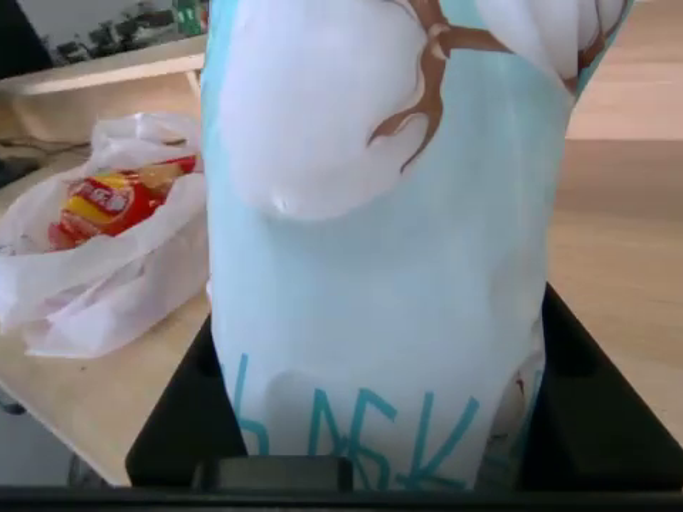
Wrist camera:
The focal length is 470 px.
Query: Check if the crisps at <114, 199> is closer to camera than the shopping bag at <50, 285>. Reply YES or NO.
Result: NO
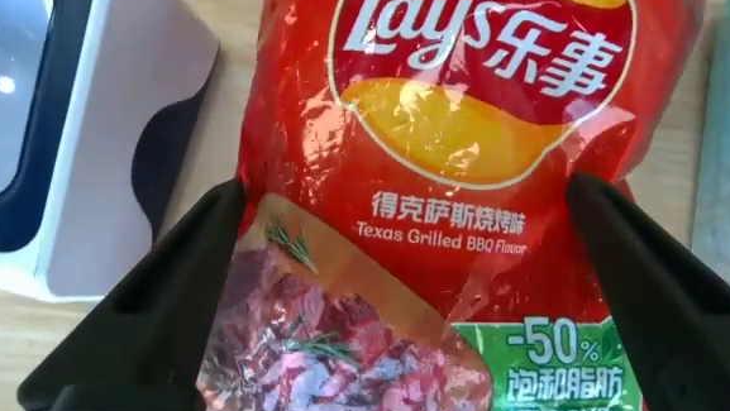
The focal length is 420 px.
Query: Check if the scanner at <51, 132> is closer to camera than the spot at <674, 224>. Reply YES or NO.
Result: YES
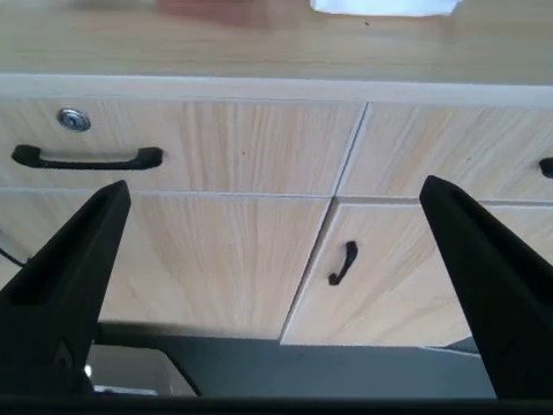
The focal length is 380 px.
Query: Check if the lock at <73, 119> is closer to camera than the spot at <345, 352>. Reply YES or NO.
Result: YES
